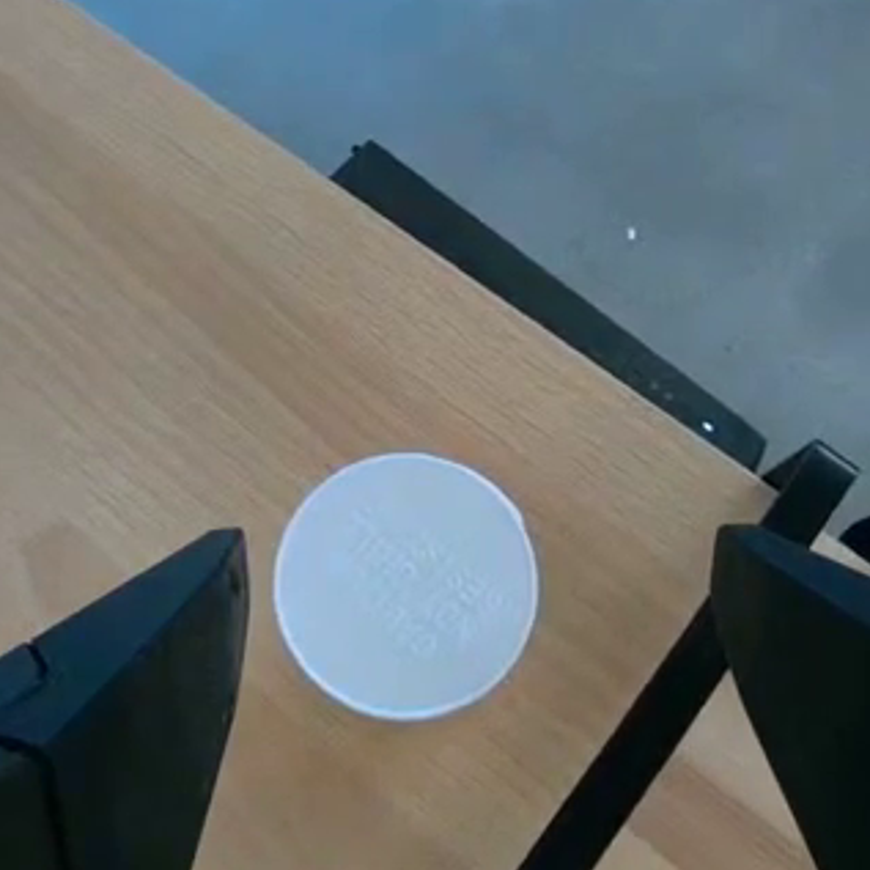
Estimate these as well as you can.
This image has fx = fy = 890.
How much jaw opening does the white cap located at column 404, row 588 require? Roughly is fine.

4 cm

Find the depth of the white cap located at column 404, row 588. Roughly is fine.

15 cm

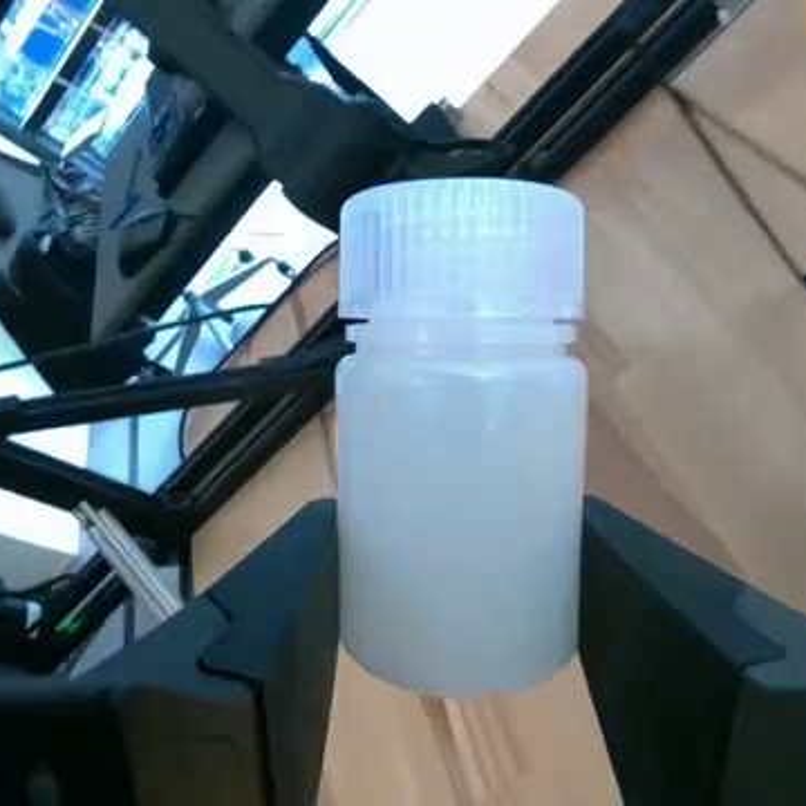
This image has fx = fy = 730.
Find the depth of the ribbed white cap located at column 462, row 251. Roughly is fine.

9 cm

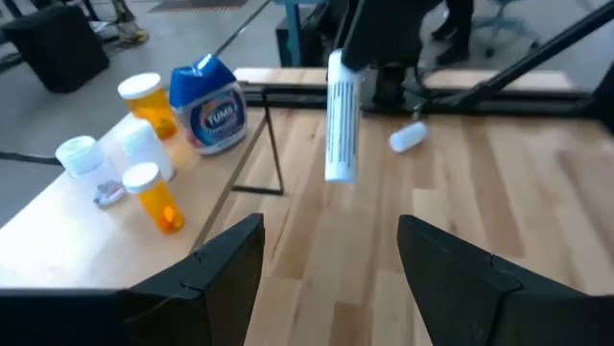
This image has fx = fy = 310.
Find the depth of the light-wood shelf located at column 67, row 216. Roughly is fine.

29 cm

